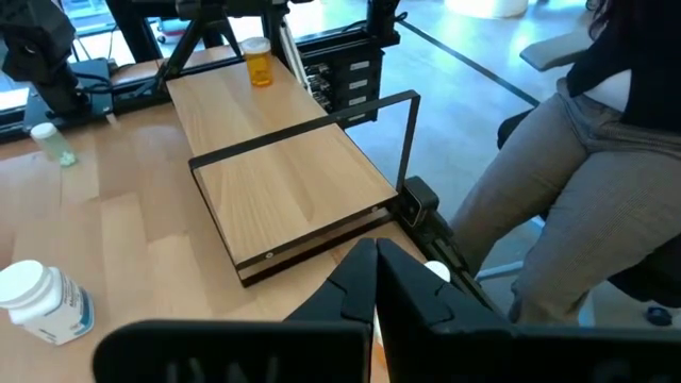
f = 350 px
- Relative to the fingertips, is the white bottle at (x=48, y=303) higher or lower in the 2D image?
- Lower.
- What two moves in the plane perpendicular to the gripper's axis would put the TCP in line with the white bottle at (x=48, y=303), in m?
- 0.268 m to the left / 0.135 m down.
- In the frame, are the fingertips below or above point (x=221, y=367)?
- Above.
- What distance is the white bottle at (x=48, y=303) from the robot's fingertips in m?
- About 0.336 m.
